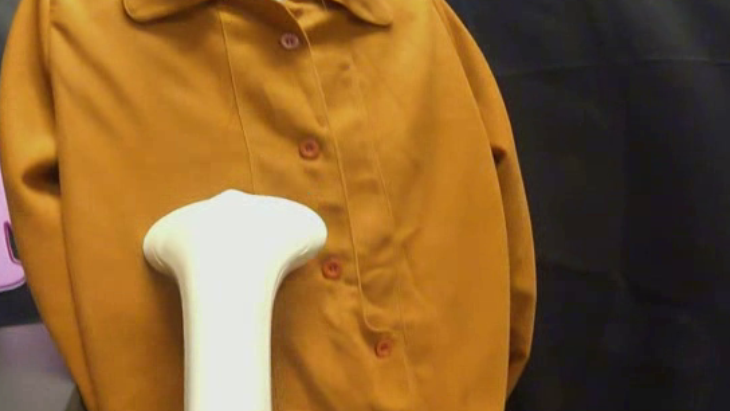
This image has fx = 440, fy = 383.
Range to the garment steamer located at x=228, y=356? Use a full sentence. The range from the camera to the garment steamer located at x=228, y=356 is 13.5 centimetres.
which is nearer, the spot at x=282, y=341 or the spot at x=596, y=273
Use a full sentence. Measured from the camera, the closer of the spot at x=282, y=341 and the spot at x=596, y=273 is the spot at x=282, y=341.
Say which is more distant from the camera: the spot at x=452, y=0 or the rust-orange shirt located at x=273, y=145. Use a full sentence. Comparing the spot at x=452, y=0 with the rust-orange shirt located at x=273, y=145, the object at greater depth is the spot at x=452, y=0.
